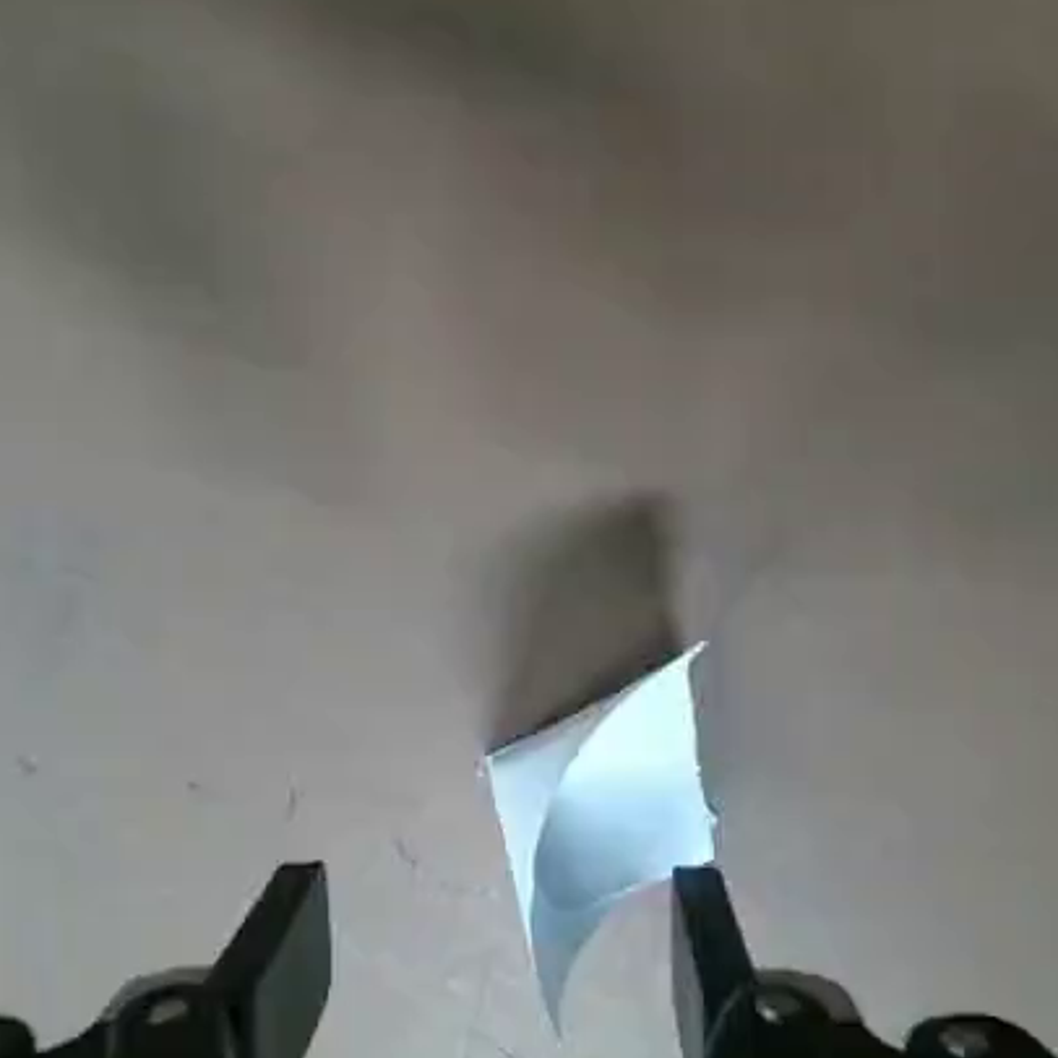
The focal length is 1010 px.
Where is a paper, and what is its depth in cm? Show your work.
Position in the image: (600, 806)
Edges: (511, 864), (712, 817)
Size in the image = sqrt((712 - 511)**2 + (864 - 817)**2) = 206 px
Real size ~ 4.6 cm
Depth = focal length * real size / size in the image = 1010 * 4.6 / 206 = 22.6 cm
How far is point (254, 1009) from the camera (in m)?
0.112
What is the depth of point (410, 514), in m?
0.200
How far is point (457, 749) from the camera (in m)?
0.217
